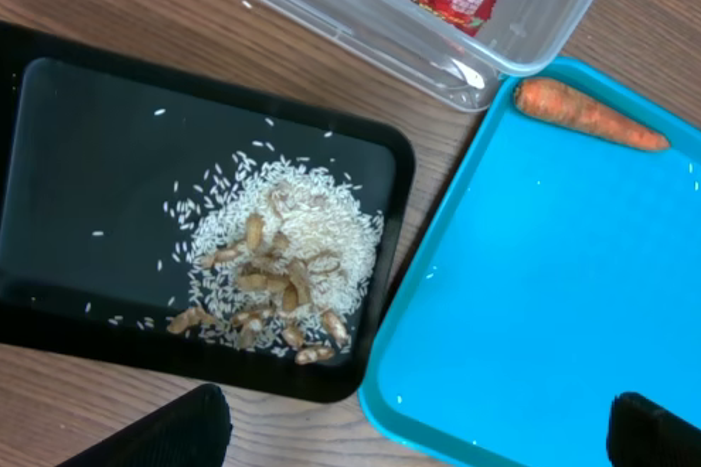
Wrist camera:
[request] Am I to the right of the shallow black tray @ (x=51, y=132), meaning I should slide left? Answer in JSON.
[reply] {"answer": true}
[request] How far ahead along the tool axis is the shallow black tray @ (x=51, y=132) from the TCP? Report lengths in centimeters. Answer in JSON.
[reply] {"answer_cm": 23.0}
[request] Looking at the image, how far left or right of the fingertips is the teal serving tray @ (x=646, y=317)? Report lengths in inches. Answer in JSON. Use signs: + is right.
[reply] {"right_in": 7.0}
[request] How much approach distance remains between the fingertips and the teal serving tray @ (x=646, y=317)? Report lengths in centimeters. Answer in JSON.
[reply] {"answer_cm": 23.0}
